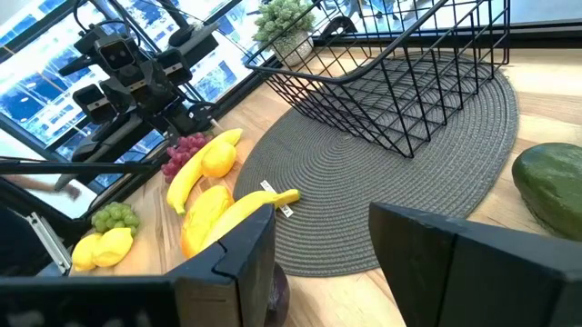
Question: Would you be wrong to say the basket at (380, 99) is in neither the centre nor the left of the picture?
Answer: no

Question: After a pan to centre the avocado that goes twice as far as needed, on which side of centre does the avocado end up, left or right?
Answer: left

